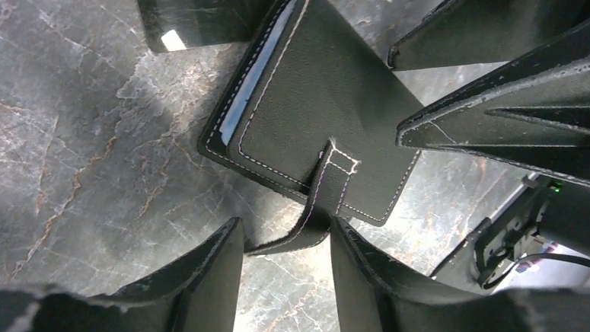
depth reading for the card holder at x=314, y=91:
13.7 cm
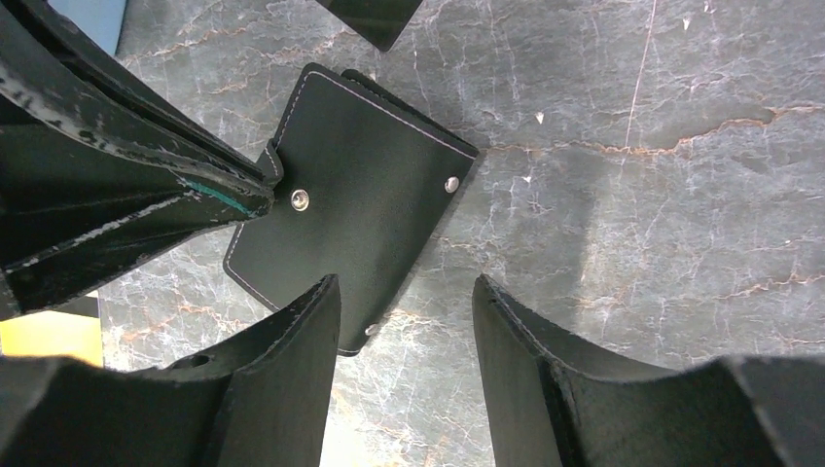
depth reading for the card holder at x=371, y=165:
16.8 cm
